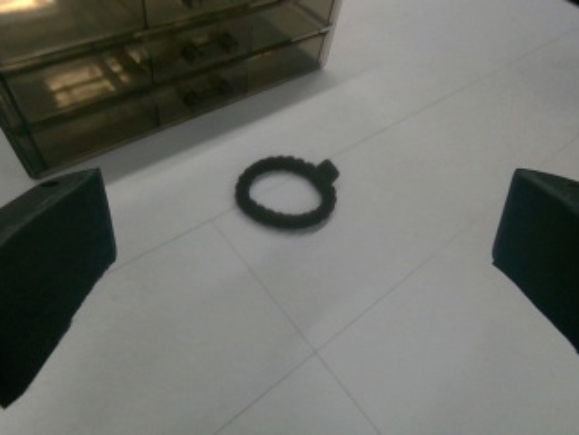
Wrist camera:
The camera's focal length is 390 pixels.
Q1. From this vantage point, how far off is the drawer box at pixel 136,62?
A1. approx. 21.1 cm

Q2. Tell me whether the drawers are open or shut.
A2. They look shut.

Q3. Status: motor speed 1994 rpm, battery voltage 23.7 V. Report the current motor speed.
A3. The motor speed is 1994 rpm.

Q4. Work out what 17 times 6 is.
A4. 17 times 6 is 102.

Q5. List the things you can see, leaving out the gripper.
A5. I can see a dark ring-shaped band with a small knob and a see-through brownish drawer unit on a white surface.

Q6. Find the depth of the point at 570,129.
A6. approx. 33.8 cm

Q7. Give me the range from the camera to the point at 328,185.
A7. approx. 24.4 cm

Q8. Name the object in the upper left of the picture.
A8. A see-through brownish drawer unit

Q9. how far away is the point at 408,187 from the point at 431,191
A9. approx. 1.6 cm

